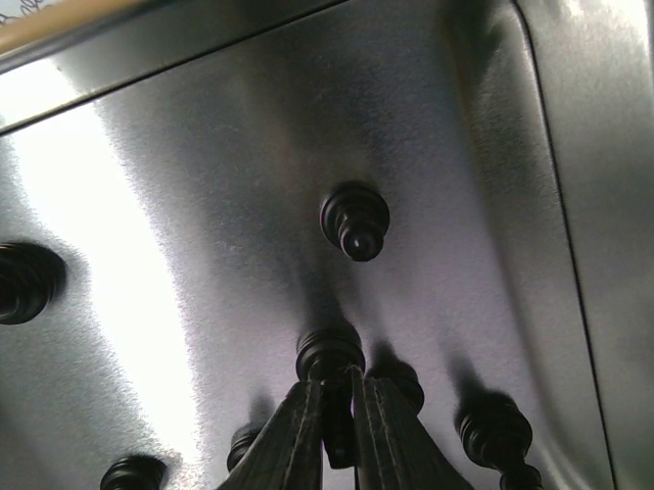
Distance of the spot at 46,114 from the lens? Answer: 9.6 centimeters
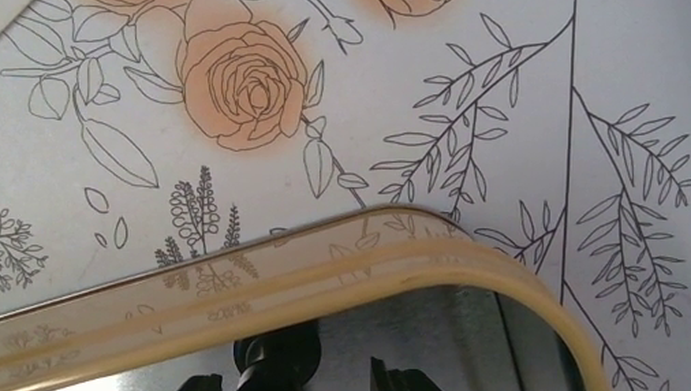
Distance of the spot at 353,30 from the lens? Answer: 12.0 centimeters
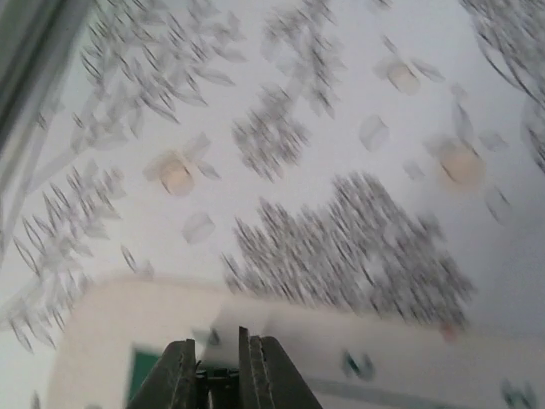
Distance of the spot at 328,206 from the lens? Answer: 11.2 centimeters
